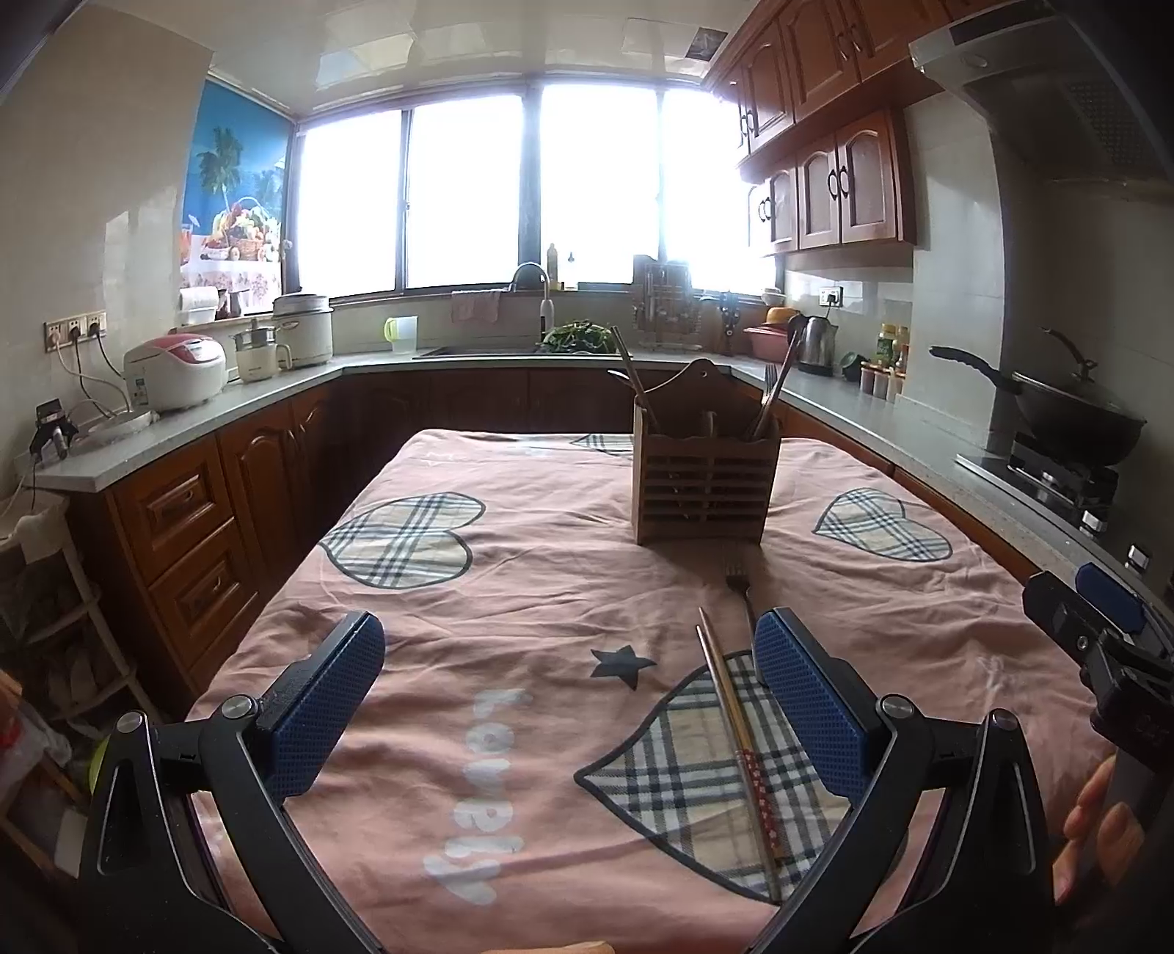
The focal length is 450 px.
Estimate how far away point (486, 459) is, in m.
0.684
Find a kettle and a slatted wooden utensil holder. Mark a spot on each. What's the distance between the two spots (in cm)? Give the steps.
Kettle: pixel (817, 346), depth ≈ 146.9 cm
Slatted wooden utensil holder: pixel (703, 485), depth ≈ 43.7 cm
Gap in the image plane ≈ 96.4 cm
Depth gap = 146.9 − 43.7 = 103.2 cm
Total distance = √(gap in the image plane² + depth gap²) = √(96.4² + 103.2²) = 141.2 cm
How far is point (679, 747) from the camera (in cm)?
23.0
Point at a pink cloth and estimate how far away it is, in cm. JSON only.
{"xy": [486, 693], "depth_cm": 26.8}
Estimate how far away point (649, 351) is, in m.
1.712
